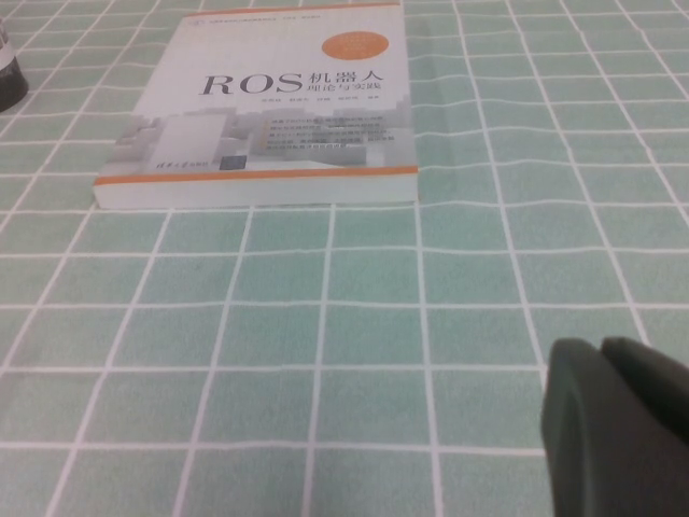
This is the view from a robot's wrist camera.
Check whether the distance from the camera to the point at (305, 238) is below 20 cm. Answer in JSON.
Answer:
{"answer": false}
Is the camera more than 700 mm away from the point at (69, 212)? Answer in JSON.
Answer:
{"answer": false}
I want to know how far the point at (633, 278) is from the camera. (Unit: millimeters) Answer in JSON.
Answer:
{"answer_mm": 319}
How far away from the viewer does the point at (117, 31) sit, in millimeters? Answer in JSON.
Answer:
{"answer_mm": 604}
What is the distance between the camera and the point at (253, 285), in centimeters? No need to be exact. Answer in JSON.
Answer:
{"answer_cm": 33}
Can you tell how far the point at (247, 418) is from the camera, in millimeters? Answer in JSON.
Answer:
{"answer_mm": 269}
